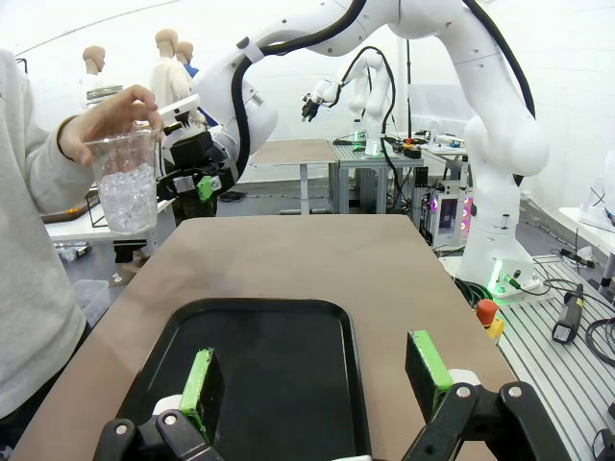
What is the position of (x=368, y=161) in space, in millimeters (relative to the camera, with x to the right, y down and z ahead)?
(370, -469, 2113)

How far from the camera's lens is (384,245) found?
715mm

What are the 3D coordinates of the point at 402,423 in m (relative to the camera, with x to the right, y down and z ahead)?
(0.098, 0.194, 0.320)

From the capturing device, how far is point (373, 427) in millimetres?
319

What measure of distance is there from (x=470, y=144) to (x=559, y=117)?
2408 millimetres

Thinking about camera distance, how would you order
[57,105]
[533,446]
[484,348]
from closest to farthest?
[533,446] → [484,348] → [57,105]

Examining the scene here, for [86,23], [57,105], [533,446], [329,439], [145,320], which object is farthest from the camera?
[57,105]

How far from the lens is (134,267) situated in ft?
7.601

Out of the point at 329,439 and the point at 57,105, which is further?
the point at 57,105

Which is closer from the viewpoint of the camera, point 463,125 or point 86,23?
point 463,125

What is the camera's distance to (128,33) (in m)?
3.023

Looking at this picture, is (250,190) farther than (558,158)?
Yes

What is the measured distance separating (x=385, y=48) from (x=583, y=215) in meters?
3.111

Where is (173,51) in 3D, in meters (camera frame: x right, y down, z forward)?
(-0.876, -1.202, 1.913)

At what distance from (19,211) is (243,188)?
11.973ft

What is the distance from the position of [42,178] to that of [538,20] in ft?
11.289

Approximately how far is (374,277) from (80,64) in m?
4.311

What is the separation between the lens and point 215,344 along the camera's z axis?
44.4cm

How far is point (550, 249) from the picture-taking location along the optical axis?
2299 millimetres

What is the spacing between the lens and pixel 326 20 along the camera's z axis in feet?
1.403

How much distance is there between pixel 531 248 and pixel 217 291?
2.593 m

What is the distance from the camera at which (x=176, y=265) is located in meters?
0.655

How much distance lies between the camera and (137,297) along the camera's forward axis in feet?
1.810
